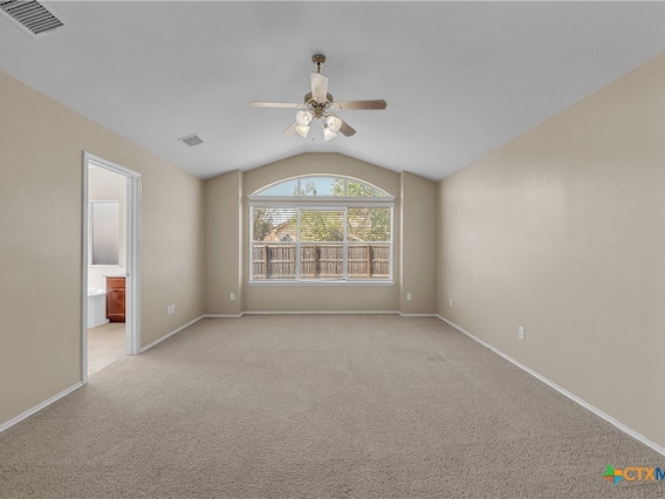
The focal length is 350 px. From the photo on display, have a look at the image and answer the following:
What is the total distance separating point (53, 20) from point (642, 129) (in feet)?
12.1

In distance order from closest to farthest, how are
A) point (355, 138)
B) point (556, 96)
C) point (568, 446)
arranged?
point (568, 446) → point (556, 96) → point (355, 138)

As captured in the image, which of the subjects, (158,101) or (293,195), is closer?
(158,101)

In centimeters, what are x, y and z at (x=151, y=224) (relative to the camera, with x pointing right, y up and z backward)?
(-224, 31, -431)

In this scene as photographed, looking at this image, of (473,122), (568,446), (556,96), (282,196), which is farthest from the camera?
(282,196)

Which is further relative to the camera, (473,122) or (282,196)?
(282,196)

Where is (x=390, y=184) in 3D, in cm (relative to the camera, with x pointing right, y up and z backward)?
(105, 118, -639)

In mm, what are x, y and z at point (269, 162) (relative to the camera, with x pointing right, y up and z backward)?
(-1117, 1549, -6212)

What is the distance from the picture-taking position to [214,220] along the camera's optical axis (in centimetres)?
608

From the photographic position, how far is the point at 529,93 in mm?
2928

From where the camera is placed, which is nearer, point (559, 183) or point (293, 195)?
point (559, 183)

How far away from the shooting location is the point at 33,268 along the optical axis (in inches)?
101

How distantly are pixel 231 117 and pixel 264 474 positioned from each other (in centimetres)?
349

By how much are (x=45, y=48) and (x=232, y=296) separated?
4.37 meters

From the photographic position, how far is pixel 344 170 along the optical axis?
6363mm

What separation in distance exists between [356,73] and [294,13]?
0.91 m

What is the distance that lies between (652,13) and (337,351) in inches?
145

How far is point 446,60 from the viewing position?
107 inches

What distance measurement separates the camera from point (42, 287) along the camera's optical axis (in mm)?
2658

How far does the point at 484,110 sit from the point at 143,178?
381 centimetres

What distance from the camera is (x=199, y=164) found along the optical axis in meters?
5.21

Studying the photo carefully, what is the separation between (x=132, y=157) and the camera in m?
3.88

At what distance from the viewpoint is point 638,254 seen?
7.54 feet
